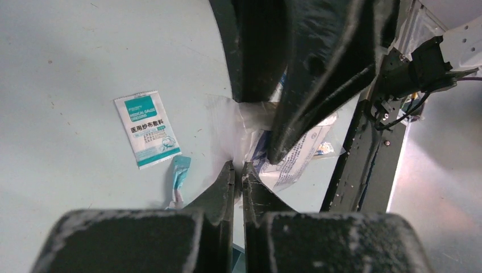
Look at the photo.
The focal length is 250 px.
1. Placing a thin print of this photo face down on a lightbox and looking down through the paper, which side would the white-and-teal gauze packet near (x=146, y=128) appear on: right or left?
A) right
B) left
A) right
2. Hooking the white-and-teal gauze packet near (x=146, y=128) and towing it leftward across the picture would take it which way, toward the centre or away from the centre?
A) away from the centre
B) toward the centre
A) away from the centre
